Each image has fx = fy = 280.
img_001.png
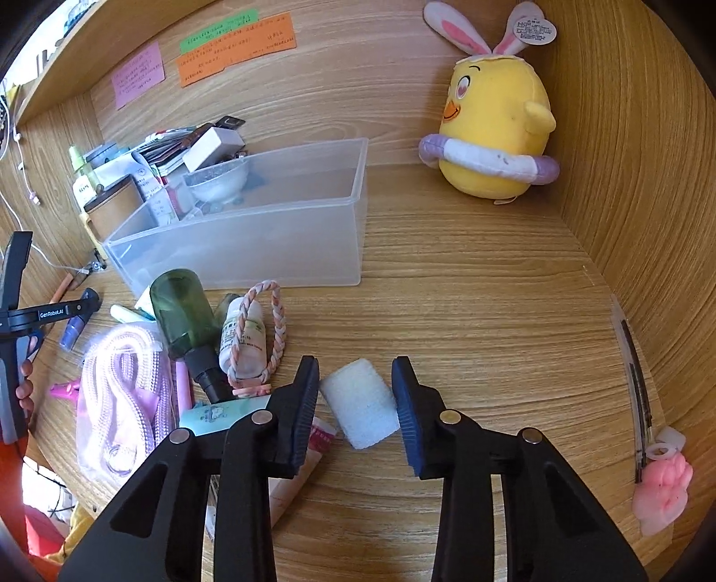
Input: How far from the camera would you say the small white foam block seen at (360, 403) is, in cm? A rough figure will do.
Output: ~10 cm
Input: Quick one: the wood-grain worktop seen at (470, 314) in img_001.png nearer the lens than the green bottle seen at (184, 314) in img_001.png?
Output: no
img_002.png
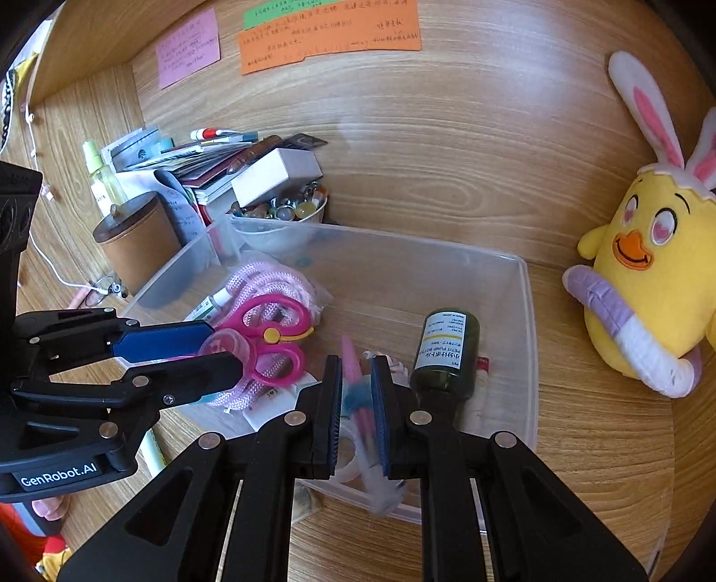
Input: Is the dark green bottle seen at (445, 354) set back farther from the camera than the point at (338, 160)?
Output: no
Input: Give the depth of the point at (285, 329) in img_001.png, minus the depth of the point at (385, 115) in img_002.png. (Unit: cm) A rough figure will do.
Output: -5 cm
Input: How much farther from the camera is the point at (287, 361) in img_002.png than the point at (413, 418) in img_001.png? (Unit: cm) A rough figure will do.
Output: 9 cm
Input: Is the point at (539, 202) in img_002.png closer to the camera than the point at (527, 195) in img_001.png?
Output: yes
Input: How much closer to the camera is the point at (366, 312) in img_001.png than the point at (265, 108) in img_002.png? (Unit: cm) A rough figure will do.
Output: 7 cm
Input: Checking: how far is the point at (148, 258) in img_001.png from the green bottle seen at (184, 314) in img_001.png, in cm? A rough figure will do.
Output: ~11 cm
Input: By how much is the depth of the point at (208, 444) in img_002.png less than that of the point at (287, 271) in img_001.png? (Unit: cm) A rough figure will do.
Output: 14 cm
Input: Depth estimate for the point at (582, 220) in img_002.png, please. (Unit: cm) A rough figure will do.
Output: ~21 cm
